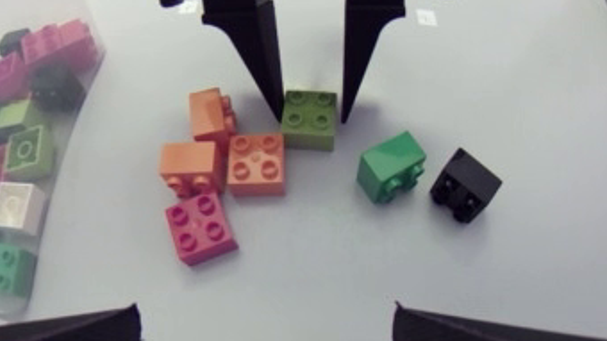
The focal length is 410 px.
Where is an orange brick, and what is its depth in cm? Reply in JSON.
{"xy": [256, 170], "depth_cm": 22.6}
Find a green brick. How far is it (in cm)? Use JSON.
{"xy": [391, 168], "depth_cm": 20.3}
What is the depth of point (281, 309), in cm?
21.7
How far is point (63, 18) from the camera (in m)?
0.23
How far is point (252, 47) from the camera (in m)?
0.21
